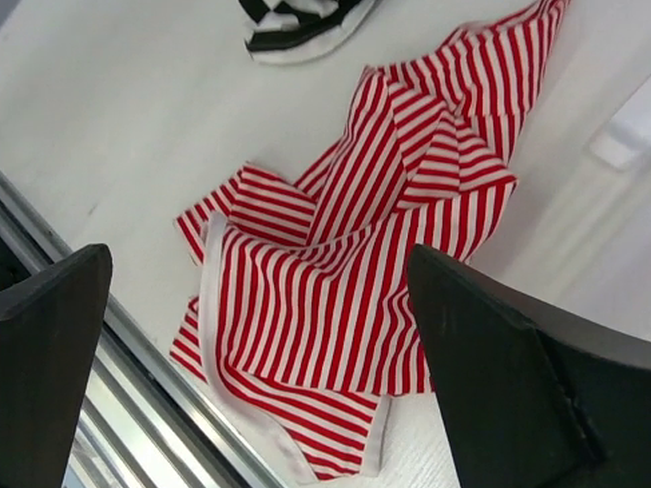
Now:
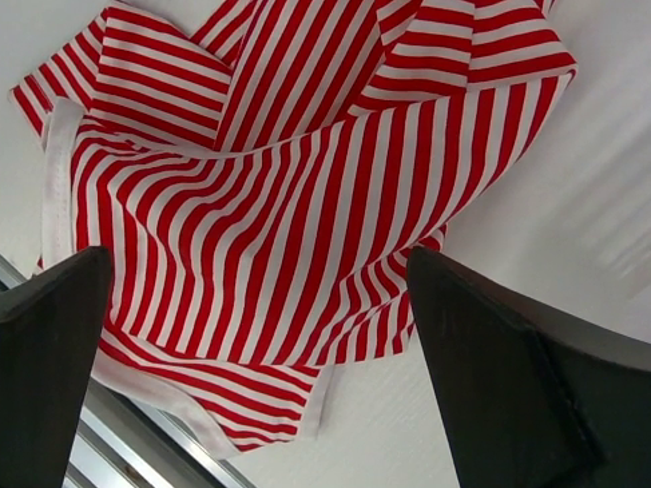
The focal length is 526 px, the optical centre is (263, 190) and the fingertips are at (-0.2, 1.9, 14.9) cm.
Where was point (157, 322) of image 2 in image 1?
[263, 356]
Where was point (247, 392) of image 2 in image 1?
[324, 422]
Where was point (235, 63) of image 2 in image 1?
[319, 198]
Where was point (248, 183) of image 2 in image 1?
[327, 257]
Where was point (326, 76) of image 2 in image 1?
[375, 199]
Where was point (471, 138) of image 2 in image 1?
[458, 221]
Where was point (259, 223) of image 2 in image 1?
[333, 271]
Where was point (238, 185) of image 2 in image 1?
[321, 259]
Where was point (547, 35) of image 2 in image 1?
[500, 166]
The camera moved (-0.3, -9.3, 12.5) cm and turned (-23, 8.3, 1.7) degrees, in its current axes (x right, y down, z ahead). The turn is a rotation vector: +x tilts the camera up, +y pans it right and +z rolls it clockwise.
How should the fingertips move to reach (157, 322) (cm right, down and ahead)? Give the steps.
Same point in image 1: (263, 356)
Lens distortion: small
With the camera's turn undone = (263, 356) rotated by (23, -8.3, -1.7) degrees = (189, 141)
Disparity in y = 141 - 322 = -181 px
Pixels from centre = 141 - 190 = -49 px
Depth = (focal length × move down - pixels from centre × move ahead) / disparity = (526 × (-9.3) - (-49) × 12.5) / (-181) = (-4891.8 - (-612.5)) / (-181) = -4279.3 / (-181) = 23.6 cm
Right of the camera = (x - centre x) × depth / focal length = (157 - 263) × 23.6 / 526 = -4.8 cm
Down from the camera = (y - centre y) × depth / focal length = (322 - 190) × 23.6 / 526 = 5.9 cm
Offset = (right, down, depth) - fingertips = (-4.8, 5.9, 23.6) - (-0.2, 1.9, 14.9) = (-4.6, 4.0, 8.7) cm
Between the fingers? no
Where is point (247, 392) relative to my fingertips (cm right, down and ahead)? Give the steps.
Same point in image 1: (324, 422)
Lens distortion: small
With the camera's turn undone = (324, 422) rotated by (23, -8.3, -1.7) degrees = (248, 196)
Disparity in y = 196 - 392 = -196 px
Pixels from centre = 196 - 190 = 6 px
Depth = (focal length × move down - pixels from centre × move ahead) / disparity = (526 × (-9.3) - 6 × 12.5) / (-196) = (-4891.8 - 75) / (-196) = -4966.8 / (-196) = 25.3 cm
Right of the camera = (x - centre x) × depth / focal length = (247 - 263) × 25.3 / 526 = -0.8 cm
Down from the camera = (y - centre y) × depth / focal length = (392 - 190) × 25.3 / 526 = 9.7 cm
Offset = (right, down, depth) - fingertips = (-0.8, 9.7, 25.3) - (-0.2, 1.9, 14.9) = (-0.6, 7.8, 10.4) cm
Between the fingers? no
